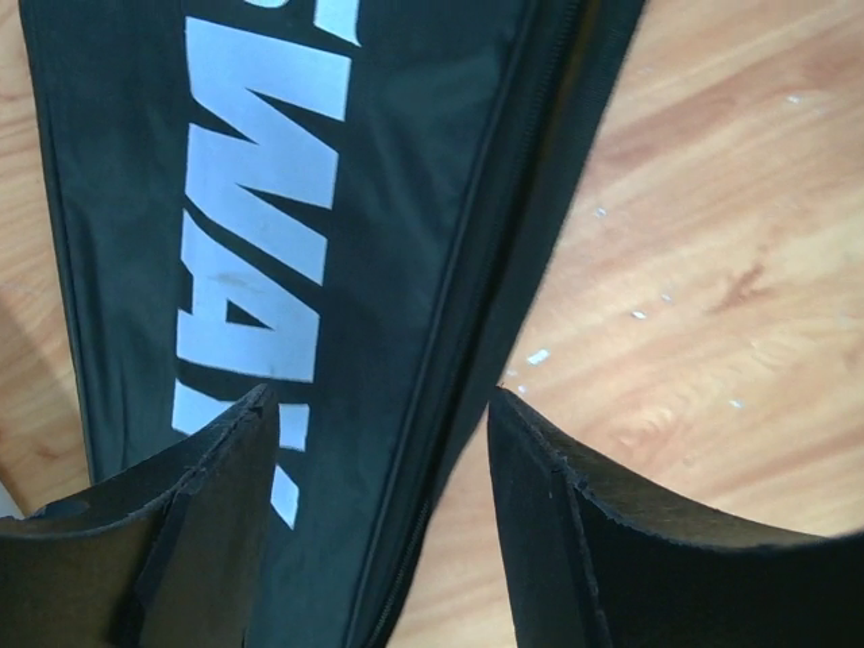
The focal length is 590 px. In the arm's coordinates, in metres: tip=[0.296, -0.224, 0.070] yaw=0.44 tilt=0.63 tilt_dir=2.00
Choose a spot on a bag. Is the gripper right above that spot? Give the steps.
Bag: at (316, 154)
Spot straight below the gripper: (382, 346)
Error right in the picture ~ -0.021 m
Error up in the picture ~ 0.061 m
Picture right, in the arm's axes = (cos(yaw), sin(yaw)) = (cos(0.44), sin(0.44)) = (0.905, 0.426)
Picture up, in the arm's axes = (-sin(yaw), cos(yaw)) = (-0.426, 0.905)
Move = error right * picture right + error up * picture up = -0.021 * (0.905, 0.426) + 0.061 * (-0.426, 0.905) = (-0.045, 0.046) m
Target = tip + move = (0.296, -0.224) + (-0.045, 0.046) = (0.251, -0.178) m
Length of the move = sqrt((-0.045)**2 + 0.046**2) = 0.064 m
Lined up (within 0.02 m)? 0.064 >= 0.02, so no
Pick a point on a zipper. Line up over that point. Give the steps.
Zipper: at (384, 621)
Spot straight below the gripper: (382, 346)
Error right in the picture ~ 0.001 m
Error up in the picture ~ -0.112 m
Picture right, in the arm's axes = (cos(yaw), sin(yaw)) = (cos(0.44), sin(0.44)) = (0.905, 0.426)
Picture up, in the arm's axes = (-sin(yaw), cos(yaw)) = (-0.426, 0.905)
Move = error right * picture right + error up * picture up = 0.001 * (0.905, 0.426) + (-0.112) * (-0.426, 0.905) = (0.049, -0.101) m
Target = tip + move = (0.296, -0.224) + (0.049, -0.101) = (0.345, -0.325) m
Length of the move = sqrt(0.049**2 + (-0.101)**2) = 0.112 m
Already lined up (within 0.02 m)? 0.112 >= 0.02, so no
